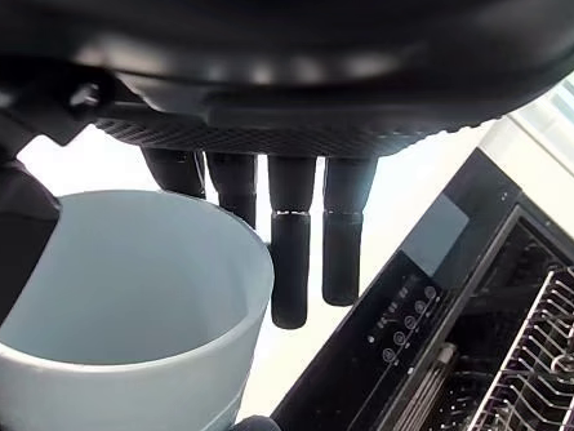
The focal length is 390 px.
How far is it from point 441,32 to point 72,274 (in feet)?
0.389

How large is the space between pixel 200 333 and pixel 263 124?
90 millimetres

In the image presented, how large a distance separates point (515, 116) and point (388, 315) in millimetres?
403

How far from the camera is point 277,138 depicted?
0.322 ft

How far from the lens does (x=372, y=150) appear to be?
0.103 m

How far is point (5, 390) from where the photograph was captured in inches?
3.31

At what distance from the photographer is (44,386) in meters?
0.081

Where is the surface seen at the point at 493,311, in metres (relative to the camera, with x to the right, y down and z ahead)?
(0.296, 0.138, 0.569)

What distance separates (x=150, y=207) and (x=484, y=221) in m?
0.541

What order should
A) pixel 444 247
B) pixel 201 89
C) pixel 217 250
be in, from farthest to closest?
1. pixel 444 247
2. pixel 217 250
3. pixel 201 89

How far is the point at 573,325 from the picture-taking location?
53.0 cm

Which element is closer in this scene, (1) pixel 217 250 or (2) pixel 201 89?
(2) pixel 201 89

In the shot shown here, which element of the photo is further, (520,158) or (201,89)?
(520,158)

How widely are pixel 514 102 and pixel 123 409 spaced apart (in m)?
0.100

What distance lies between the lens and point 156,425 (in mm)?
95

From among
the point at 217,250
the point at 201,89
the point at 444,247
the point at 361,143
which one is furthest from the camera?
the point at 444,247

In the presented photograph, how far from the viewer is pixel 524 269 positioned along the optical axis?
585mm

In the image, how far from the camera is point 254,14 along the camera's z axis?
0.049 m

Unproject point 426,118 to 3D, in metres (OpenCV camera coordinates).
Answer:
(0.025, -0.018, 0.070)

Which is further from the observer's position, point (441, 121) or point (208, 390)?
point (208, 390)

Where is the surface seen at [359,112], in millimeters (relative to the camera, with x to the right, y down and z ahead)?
(13, -18, 67)

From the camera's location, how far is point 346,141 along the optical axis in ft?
0.310
